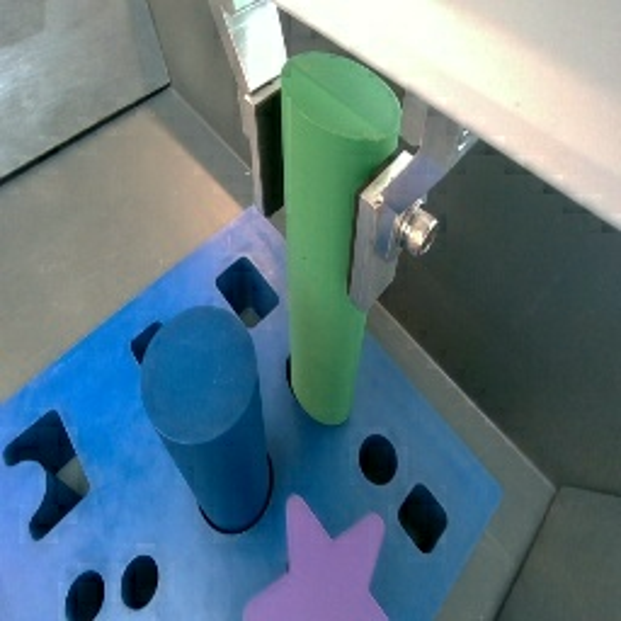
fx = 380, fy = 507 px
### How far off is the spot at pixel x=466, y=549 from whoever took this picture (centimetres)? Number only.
20.1

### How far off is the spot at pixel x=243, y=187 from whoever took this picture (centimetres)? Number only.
38.4

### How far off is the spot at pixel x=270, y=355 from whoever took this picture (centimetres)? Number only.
24.7

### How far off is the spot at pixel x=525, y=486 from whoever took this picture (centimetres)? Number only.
26.4

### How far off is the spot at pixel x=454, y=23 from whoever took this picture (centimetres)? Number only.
6.7

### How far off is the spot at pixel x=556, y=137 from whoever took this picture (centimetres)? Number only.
6.3

